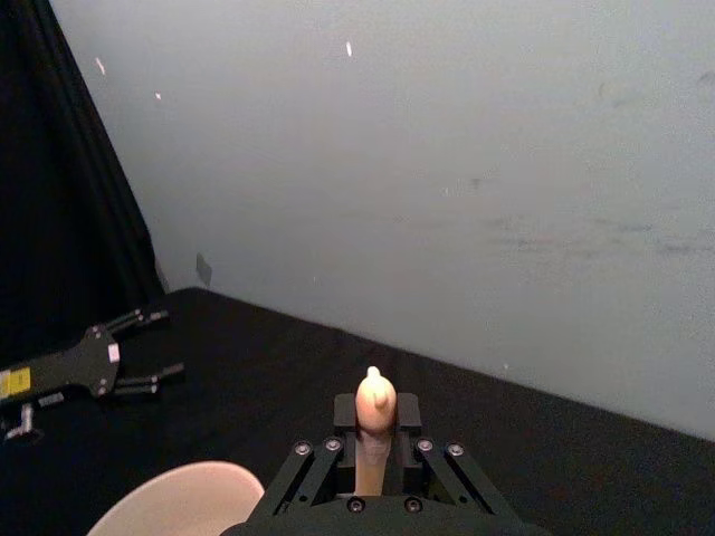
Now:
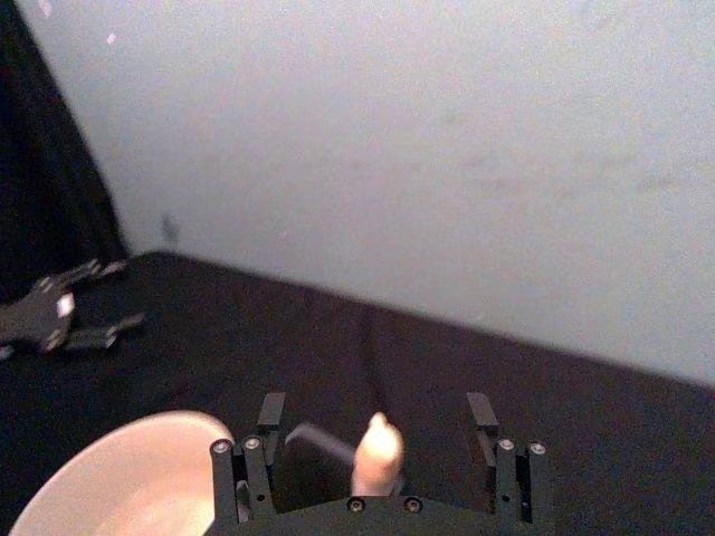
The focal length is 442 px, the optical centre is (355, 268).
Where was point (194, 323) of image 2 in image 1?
[227, 363]
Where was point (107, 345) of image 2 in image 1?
[151, 392]
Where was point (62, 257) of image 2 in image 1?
[101, 291]
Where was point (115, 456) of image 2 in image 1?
[157, 499]
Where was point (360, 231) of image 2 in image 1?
[387, 280]
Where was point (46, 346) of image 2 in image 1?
[97, 391]
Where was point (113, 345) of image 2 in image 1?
[156, 392]
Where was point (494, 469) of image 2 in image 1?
on the gripper
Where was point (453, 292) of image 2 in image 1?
[477, 341]
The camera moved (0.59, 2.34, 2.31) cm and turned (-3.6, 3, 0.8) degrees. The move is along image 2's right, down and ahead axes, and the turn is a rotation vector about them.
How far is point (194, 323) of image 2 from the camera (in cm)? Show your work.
In image 1: (227, 363)
Lens distortion: small
Corrected for the turn = (227, 363) rotated by (3.6, -3, -0.8) degrees = (204, 338)
Parallax in y = 338 − 323 = 15 px
Pixels from centre = 338 − 268 = 70 px
Depth = (focal length × move down − pixels from centre × move ahead) ÷ parallax = (442 × 2.34 − 70 × 2.31) ÷ 15 = (1034.28 − 161.7) ÷ 15 = 872.58 ÷ 15 = 58.2 cm
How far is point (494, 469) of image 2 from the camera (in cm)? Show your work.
In image 1: it moves with the camera, so can't triangulate
Depth ≈ 12.9 cm
